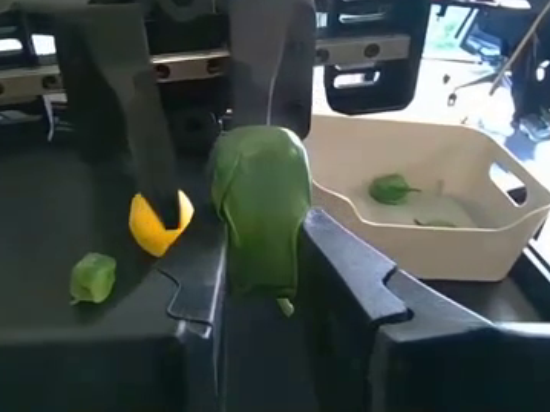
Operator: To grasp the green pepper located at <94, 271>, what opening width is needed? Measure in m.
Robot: It measures about 0.029 metres.
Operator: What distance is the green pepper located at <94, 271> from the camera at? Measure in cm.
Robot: About 34.0 centimetres from the camera.
